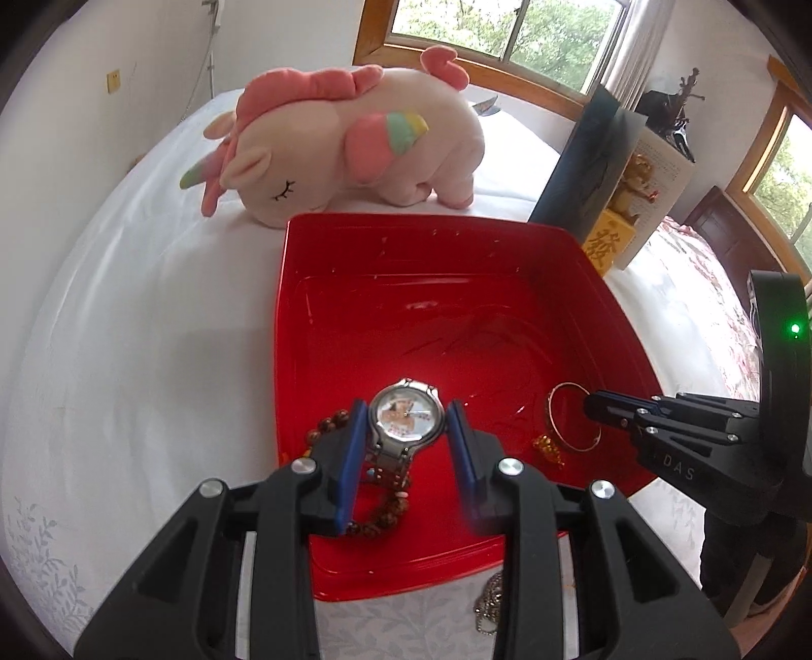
- Of the statements the plush toy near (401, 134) is nearer or the silver wristwatch is nearer, regarding closeness to the lens, which one holds?
- The silver wristwatch is nearer
- If you slide a card upward over the picture from the bottom, which of the plush toy or the silver wristwatch disappears later?
- The plush toy
- First claim: the plush toy is nearer the camera than the silver wristwatch. Second claim: the silver wristwatch is nearer the camera than the plush toy. Which is true, the second claim or the first claim?
- The second claim
- If this image loads line by line from the top down, which of the plush toy or the silver wristwatch appears on screen first?
- The plush toy
